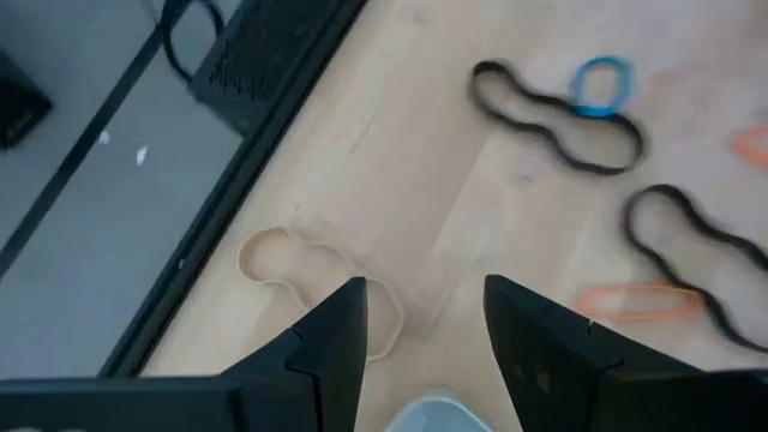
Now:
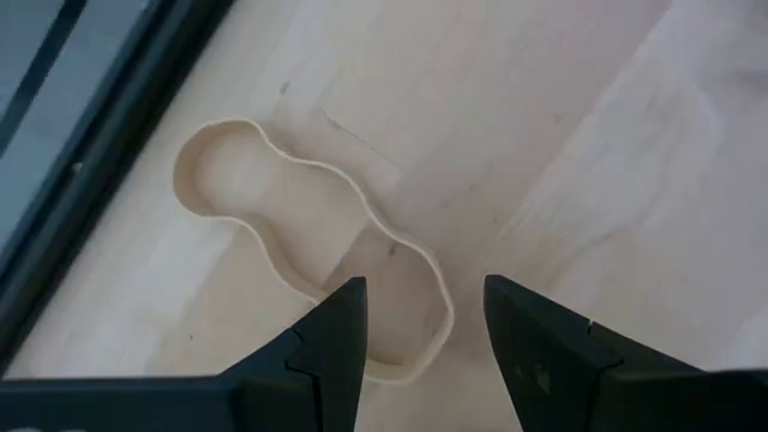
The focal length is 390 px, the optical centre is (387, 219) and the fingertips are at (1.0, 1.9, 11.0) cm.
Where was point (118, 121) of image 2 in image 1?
[206, 234]
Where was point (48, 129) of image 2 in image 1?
[165, 243]
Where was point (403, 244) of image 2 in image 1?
[372, 280]
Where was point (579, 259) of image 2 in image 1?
[462, 281]
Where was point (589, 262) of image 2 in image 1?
[467, 282]
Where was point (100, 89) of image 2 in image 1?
[197, 217]
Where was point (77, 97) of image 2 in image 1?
[183, 224]
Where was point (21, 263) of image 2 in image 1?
[146, 321]
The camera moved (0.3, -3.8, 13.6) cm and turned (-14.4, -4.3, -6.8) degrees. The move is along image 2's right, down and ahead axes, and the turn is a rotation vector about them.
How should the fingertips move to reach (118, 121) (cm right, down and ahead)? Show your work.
Match in image 1: (206, 234)
Lens distortion: small
Without the rotation = (206, 234) rotated by (14.4, 4.3, 6.8) degrees = (241, 116)
Shift in x = 241 - 118 = 123 px
Pixels from centre = 241 - 387 = -146 px
Depth = (focal length * move right - pixels from centre * move ahead) / shift = (390 * 0.3 - (-146) * 13.6) / 123 = (117 - (-1985.6)) / 123 = 2102.6 / 123 = 17.1 cm
Right of the camera ≈ -11.9 cm
Down from the camera ≈ -4.4 cm
From the fingertips = (right, down, depth) - fingertips = (-11.9, -4.4, 17.1) - (1.0, 1.9, 11.0) = (-12.9, -6.3, 6.1) cm
Between the fingers? no
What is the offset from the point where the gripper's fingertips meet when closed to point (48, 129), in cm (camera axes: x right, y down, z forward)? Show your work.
Match in image 1: (165, 243)
Lens distortion: small
Without the rotation = (165, 243) rotated by (14.4, 4.3, 6.8) degrees = (202, 121)
Shift in x = 202 - 48 = 154 px
Pixels from centre = 202 - 387 = -185 px
Depth = (focal length * move right - pixels from centre * move ahead) / shift = (390 * 0.3 - (-185) * 13.6) / 154 = (117 - (-2516)) / 154 = 2633 / 154 = 17.1 cm
Right of the camera ≈ -15.1 cm
Down from the camera ≈ -4.1 cm
From the fingertips = (right, down, depth) - fingertips = (-15.1, -4.1, 17.1) - (1.0, 1.9, 11.0) = (-16.1, -6.0, 6.1) cm
Between the fingers? no
